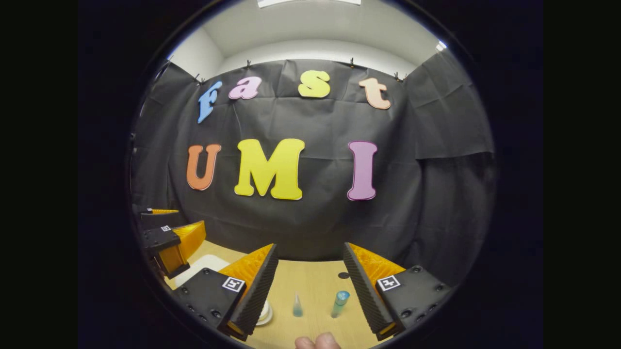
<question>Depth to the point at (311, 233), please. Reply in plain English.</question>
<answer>The z-distance from the camera to the point at (311, 233) is 77.1 cm.</answer>
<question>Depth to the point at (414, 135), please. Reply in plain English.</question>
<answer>The z-distance from the camera to the point at (414, 135) is 78.4 cm.</answer>
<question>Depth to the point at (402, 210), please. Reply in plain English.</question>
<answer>The z-distance from the camera to the point at (402, 210) is 76.1 cm.</answer>
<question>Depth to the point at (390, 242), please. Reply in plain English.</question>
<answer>The z-distance from the camera to the point at (390, 242) is 77.3 cm.</answer>
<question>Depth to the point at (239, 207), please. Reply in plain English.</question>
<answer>The z-distance from the camera to the point at (239, 207) is 77.3 cm.</answer>
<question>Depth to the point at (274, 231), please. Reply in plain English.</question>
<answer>The z-distance from the camera to the point at (274, 231) is 78.2 cm.</answer>
